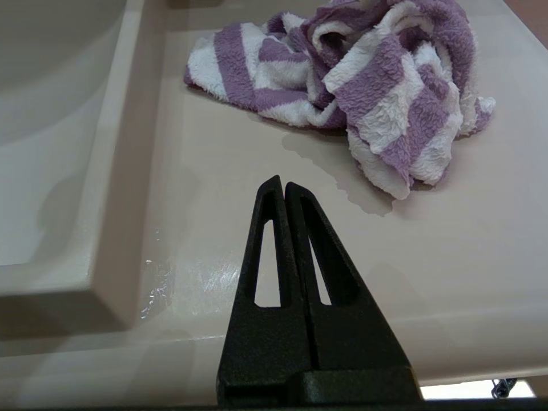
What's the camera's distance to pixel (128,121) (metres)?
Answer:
About 0.241 m.
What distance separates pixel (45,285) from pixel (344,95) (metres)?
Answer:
About 0.200 m.
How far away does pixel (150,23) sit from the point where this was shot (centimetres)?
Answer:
About 31.2 cm.
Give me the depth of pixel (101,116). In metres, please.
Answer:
About 0.224 m.
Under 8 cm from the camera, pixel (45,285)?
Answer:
No.
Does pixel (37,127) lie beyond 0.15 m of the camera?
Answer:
Yes.
